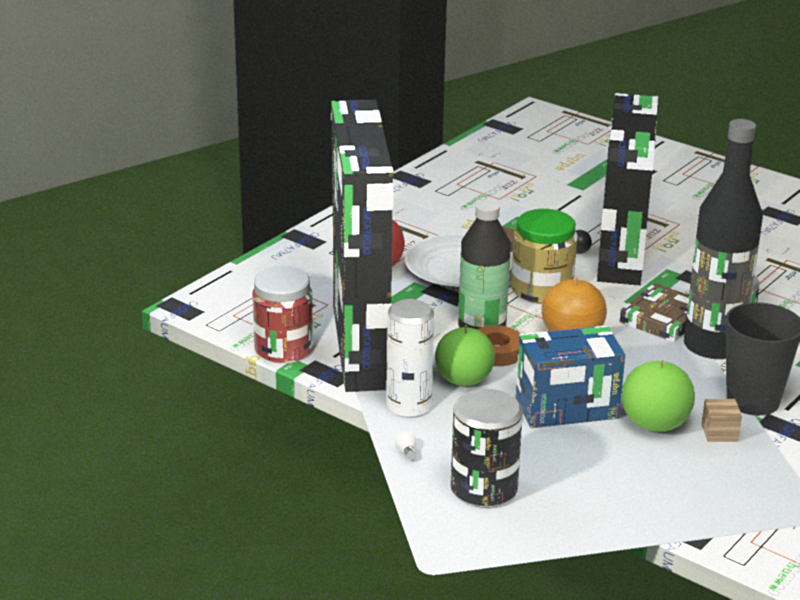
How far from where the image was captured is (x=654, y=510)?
1.76 m

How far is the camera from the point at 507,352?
199.7 centimetres

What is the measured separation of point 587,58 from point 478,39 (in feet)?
1.28

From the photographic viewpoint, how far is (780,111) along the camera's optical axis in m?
4.81

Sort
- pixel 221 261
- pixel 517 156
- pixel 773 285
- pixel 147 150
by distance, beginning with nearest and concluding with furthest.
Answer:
1. pixel 773 285
2. pixel 517 156
3. pixel 221 261
4. pixel 147 150

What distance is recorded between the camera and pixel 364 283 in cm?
187.7

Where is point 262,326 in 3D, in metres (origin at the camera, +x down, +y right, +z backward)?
(0.032, -0.167, -1.981)

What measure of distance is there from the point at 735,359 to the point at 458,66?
10.450ft

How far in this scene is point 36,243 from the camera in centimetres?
404.3

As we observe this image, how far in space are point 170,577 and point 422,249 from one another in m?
1.02

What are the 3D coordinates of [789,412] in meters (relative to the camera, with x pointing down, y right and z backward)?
(0.133, 0.460, -1.929)

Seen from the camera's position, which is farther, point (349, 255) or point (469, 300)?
point (469, 300)

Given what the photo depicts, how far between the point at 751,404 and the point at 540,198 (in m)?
0.60

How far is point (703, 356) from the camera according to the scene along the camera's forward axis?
2.03 meters

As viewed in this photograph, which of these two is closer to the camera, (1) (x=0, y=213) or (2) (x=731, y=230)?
(2) (x=731, y=230)

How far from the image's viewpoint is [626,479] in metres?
1.81

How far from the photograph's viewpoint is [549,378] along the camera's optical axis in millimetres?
1860
